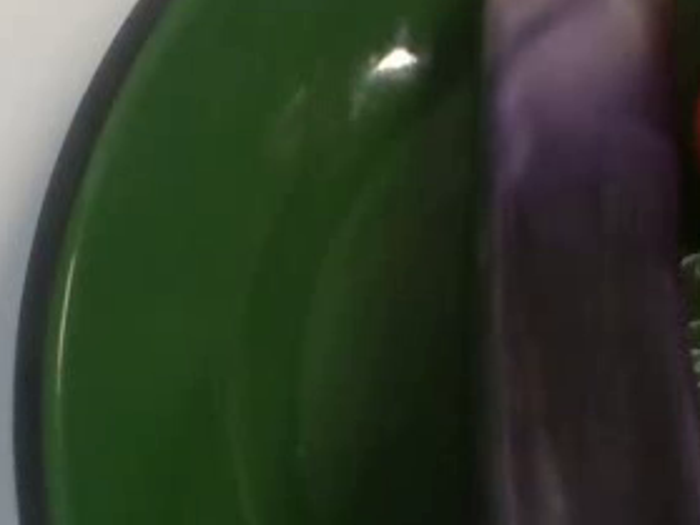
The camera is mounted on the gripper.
Using depth, how far is the long purple toy eggplant at (590, 375) from pixel (578, 468)?
A. 1.4 cm
B. 7.8 cm
C. 4.3 cm
D. 2.4 cm
A
I need to know which is nearer the camera, pixel (304, 99) or the long purple toy eggplant at (590, 375).
A. pixel (304, 99)
B. the long purple toy eggplant at (590, 375)
B
Pixel (578, 468) vs pixel (508, 54), which is nearer the lens?
A. pixel (578, 468)
B. pixel (508, 54)
A
